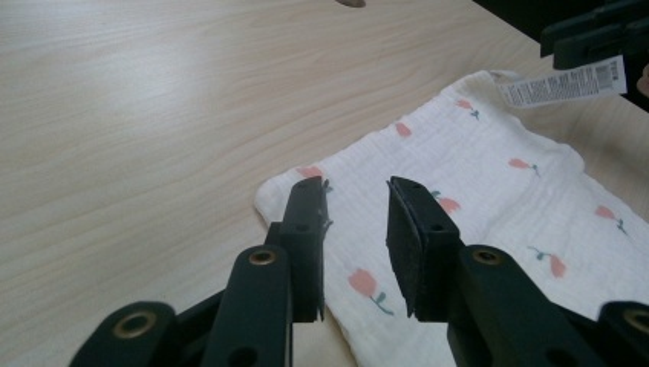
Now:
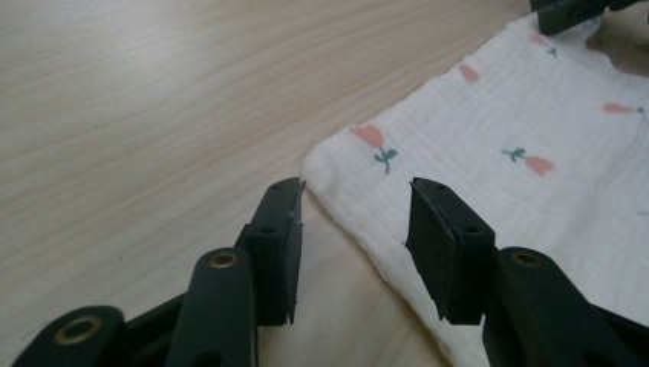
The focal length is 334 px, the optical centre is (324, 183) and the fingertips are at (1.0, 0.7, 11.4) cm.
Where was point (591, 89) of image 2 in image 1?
[503, 146]
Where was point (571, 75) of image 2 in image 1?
[488, 134]
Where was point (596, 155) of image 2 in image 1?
[494, 200]
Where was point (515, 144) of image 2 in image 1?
[432, 187]
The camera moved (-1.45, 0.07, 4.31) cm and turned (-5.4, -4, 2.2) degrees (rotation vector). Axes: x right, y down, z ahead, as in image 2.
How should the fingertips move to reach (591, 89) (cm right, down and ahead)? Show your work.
Match in image 1: (503, 146)
Lens distortion: small
With the camera's turn undone = (503, 146) rotated by (5.4, 4, -2.2) degrees = (535, 104)
Disparity in x = 535 - 591 = -56 px
Pixels from centre = 535 - 324 = 211 px
Depth = (focal length * move right - pixels from centre * move ahead) / disparity = (334 * (-1.45) - 211 * 4.31) / (-56) = (-484.3 - 909.41) / (-56) = -1393.71 / (-56) = 24.9 cm
Right of the camera: about 20.2 cm
Down from the camera: about -7.1 cm
Offset = (right, down, depth) - fingertips = (20.2, -7.1, 24.9) - (1.0, 0.7, 11.4) = (19.2, -7.8, 13.5) cm
If I closed now, would that point be between the fingertips? no
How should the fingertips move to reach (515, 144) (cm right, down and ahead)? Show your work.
Match in image 1: (432, 187)
Lens distortion: small
With the camera's turn undone = (432, 187) rotated by (5.4, 4, -2.2) degrees = (458, 150)
Disparity in x = 458 - 515 = -57 px
Pixels from centre = 458 - 324 = 134 px
Depth = (focal length * move right - pixels from centre * move ahead) / disparity = (334 * (-1.45) - 134 * 4.31) / (-57) = (-484.3 - 577.54) / (-57) = -1061.84 / (-57) = 18.6 cm
Right of the camera = (x - centre x) * depth / focal length = (515 - 324) * 18.6 / 334 = 10.6 cm
Down from the camera = (y - centre y) * depth / focal length = (144 - 183) * 18.6 / 334 = -2.2 cm
Offset = (right, down, depth) - fingertips = (10.6, -2.2, 18.6) - (1.0, 0.7, 11.4) = (9.6, -2.9, 7.2) cm
If I closed now, would that point be between the fingertips? no
